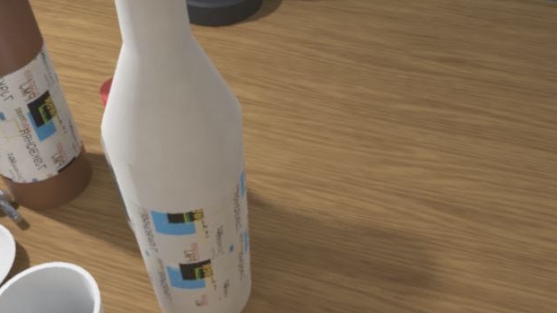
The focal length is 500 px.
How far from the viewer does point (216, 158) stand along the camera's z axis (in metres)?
0.258

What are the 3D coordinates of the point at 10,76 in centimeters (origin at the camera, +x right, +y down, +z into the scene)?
(-19.2, -5.7, 35.6)

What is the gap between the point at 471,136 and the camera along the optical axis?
530 millimetres

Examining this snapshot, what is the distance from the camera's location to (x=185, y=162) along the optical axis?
249 millimetres

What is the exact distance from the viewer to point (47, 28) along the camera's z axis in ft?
2.157

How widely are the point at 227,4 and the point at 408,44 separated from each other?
237 millimetres

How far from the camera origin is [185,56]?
232 mm

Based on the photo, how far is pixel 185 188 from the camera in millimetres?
261

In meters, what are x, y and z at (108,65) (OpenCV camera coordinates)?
(-0.206, -0.111, 0.606)

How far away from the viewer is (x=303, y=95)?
57.1cm

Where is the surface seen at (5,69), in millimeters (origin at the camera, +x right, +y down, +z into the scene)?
(-192, -61, 351)

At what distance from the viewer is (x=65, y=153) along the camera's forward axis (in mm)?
432

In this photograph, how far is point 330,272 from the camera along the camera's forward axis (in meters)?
0.421

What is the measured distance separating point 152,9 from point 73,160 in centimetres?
27.7
